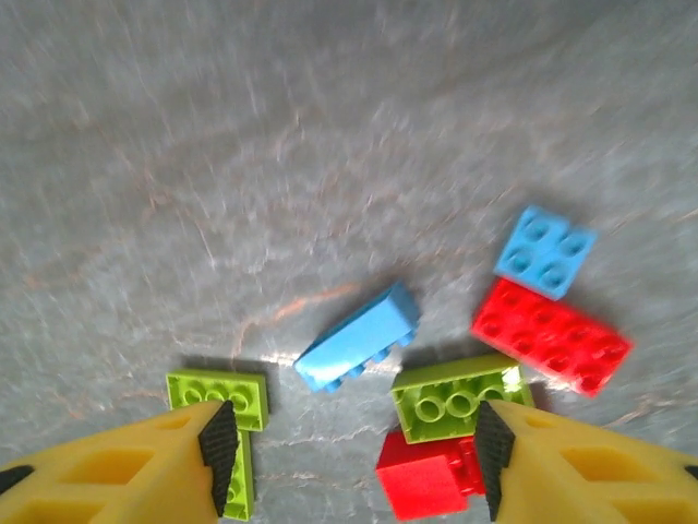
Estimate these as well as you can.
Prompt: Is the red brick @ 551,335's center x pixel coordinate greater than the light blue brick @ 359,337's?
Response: yes

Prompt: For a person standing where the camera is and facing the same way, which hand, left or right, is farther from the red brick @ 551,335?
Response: left

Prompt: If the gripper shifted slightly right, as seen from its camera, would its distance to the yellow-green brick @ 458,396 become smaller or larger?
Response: smaller

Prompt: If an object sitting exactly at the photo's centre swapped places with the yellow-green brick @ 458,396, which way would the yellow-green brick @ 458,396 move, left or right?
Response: left

